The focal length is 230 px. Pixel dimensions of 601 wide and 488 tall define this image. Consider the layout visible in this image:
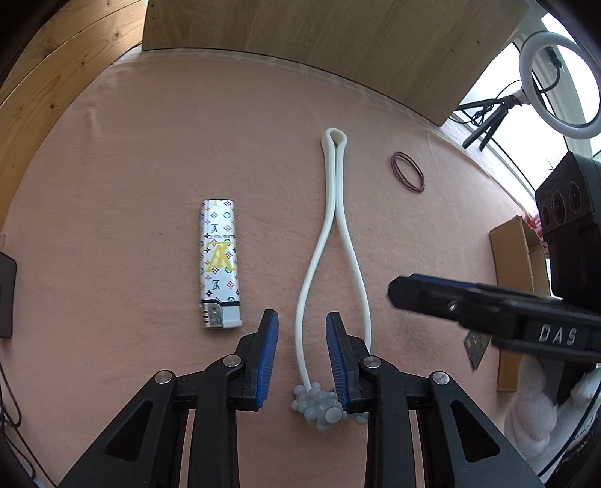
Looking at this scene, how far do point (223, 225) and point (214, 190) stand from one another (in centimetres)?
3.1

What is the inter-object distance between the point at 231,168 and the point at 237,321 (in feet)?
0.37

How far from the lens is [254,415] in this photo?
12.0cm

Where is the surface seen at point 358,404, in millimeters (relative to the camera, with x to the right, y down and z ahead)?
(19, 51, 63)

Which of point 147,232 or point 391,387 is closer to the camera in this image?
point 391,387

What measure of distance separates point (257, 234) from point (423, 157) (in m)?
0.25

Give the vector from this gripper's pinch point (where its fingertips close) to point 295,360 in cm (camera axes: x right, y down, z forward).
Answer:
(-0.3, 3.5, 0.9)

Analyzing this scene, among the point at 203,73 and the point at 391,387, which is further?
the point at 203,73

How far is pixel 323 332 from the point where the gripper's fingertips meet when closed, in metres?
0.03

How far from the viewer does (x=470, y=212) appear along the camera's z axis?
27.5 cm

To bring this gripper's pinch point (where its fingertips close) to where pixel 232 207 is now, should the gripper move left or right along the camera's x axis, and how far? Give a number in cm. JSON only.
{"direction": "left", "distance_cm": 4.7}

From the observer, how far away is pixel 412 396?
0.06m

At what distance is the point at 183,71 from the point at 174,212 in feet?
0.64

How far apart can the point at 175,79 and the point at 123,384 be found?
0.954 feet

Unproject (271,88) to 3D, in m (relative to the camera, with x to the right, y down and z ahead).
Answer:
(-0.033, -0.186, 0.213)

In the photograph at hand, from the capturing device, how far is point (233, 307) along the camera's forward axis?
0.13 m

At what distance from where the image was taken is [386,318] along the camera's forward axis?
0.17m

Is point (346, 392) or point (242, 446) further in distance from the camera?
point (242, 446)

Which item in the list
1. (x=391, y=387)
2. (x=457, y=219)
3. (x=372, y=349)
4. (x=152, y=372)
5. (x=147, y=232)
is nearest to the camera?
(x=391, y=387)

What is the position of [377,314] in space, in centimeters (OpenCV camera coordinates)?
(5.9, 4.8, 16.8)

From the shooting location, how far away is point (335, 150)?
20.7 centimetres

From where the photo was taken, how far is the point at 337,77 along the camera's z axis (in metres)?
0.28

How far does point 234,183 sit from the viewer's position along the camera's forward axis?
6.38 inches

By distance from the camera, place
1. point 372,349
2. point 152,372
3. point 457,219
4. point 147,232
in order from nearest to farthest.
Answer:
point 152,372 < point 147,232 < point 372,349 < point 457,219

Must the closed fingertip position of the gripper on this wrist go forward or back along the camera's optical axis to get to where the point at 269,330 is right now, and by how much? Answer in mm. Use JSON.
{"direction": "back", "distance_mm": 34}

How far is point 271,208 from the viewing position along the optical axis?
16.5 centimetres

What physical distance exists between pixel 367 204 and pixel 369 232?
0.03m
